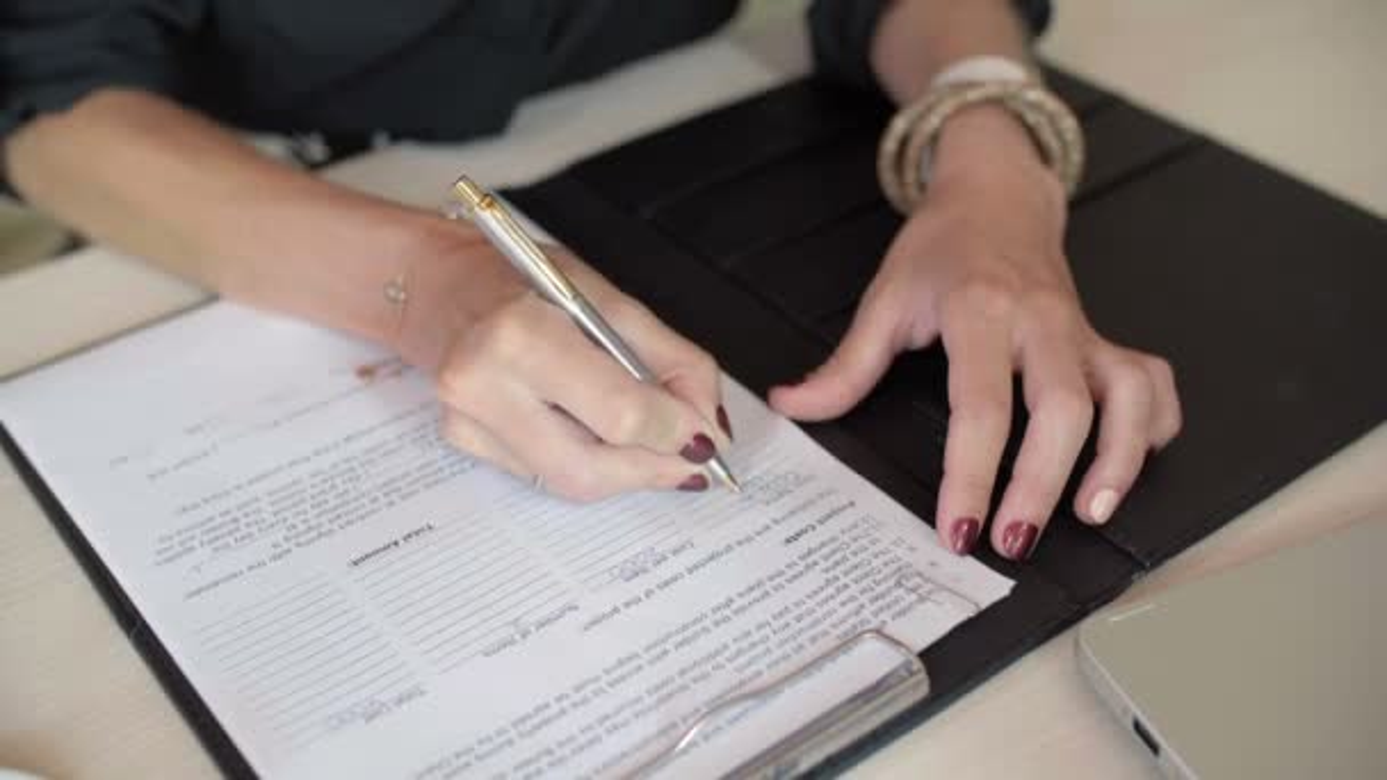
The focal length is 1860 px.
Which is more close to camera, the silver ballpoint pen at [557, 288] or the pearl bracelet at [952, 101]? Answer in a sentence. Looking at the silver ballpoint pen at [557, 288] and the pearl bracelet at [952, 101], what sits nearer the lens is the silver ballpoint pen.
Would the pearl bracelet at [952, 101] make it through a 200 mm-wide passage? Yes
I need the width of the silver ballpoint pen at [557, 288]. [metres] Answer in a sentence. The real width of the silver ballpoint pen at [557, 288] is roughly 0.008 m.
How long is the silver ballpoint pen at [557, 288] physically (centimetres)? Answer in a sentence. Tip to tip, the silver ballpoint pen at [557, 288] measures about 12.7 cm.
